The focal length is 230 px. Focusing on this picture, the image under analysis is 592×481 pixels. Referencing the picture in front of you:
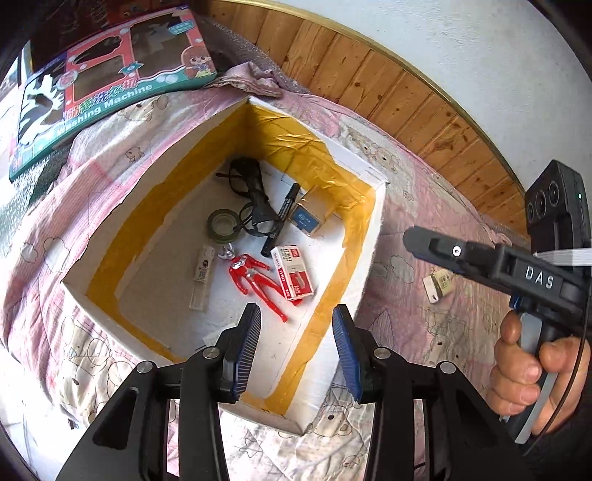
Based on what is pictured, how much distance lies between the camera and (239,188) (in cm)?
32.8

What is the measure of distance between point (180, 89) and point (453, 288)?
71.8cm

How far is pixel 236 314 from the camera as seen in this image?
0.859ft

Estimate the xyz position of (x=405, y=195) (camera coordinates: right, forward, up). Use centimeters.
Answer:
(25.8, 48.0, 13.1)

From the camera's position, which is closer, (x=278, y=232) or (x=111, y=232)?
(x=111, y=232)

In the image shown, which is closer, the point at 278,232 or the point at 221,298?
the point at 221,298

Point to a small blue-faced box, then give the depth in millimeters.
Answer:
[305,220], 314 millimeters

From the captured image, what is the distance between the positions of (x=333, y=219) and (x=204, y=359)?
324 mm

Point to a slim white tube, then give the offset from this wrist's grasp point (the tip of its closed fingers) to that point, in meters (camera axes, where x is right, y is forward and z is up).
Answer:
(202, 278), offset (-0.113, 0.128, 0.002)

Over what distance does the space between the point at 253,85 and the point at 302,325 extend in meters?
0.477

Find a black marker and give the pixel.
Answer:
(283,216)

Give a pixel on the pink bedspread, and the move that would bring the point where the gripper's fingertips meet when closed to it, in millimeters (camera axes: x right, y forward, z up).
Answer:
(407, 207), offset (253, 335, 132)

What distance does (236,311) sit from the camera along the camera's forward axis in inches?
10.38

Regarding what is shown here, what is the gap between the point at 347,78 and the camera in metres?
0.447

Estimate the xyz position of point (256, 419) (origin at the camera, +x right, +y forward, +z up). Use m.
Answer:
(-0.027, 0.125, -0.117)

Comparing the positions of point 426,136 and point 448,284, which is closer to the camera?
point 448,284

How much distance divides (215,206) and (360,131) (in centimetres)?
43.7

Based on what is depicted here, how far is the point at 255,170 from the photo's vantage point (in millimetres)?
333

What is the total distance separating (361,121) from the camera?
52.2cm

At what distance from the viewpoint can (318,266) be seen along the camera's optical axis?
0.327 m

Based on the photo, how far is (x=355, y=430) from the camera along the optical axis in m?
0.241
